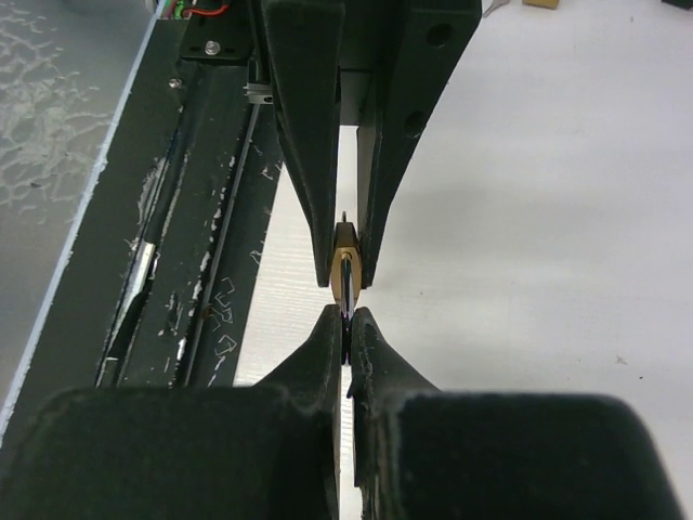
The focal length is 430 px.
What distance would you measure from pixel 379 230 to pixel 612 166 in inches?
10.14

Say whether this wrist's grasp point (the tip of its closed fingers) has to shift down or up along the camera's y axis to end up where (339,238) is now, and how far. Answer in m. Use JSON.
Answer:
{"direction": "up", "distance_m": 0.030}

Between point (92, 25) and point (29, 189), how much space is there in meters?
0.192

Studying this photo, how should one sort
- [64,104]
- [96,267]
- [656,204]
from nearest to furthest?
1. [656,204]
2. [96,267]
3. [64,104]

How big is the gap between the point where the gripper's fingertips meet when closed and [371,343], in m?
0.043

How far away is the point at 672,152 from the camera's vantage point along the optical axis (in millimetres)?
330

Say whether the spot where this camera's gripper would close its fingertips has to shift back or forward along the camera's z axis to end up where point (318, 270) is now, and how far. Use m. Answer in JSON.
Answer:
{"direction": "forward", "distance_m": 0.039}

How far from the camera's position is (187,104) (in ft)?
1.279

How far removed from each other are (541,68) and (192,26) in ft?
1.086

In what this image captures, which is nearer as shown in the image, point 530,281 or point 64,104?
point 530,281

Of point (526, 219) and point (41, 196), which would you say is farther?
point (41, 196)

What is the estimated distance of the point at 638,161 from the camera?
0.331 metres

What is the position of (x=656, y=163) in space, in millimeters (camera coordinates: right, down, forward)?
(240, -80, 329)

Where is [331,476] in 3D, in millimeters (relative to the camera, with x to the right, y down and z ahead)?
(-3, 31, 62)

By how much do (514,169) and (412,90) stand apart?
0.234 meters

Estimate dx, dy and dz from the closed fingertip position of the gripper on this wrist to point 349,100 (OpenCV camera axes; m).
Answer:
(0.000, -0.087, 0.026)

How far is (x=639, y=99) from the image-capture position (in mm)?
348

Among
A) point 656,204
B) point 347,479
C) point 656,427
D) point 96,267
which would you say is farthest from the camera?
point 96,267

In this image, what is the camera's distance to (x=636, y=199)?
1.054 ft

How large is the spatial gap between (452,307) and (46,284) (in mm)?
328

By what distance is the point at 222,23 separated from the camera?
40.7 cm

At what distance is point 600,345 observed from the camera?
0.954 ft

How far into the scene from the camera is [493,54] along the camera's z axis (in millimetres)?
378

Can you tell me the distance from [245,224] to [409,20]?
0.272m

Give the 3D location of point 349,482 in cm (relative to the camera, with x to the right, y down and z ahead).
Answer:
(0.0, 5.9, 11.4)

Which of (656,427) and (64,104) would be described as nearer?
(656,427)

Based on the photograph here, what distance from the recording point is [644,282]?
0.988 feet
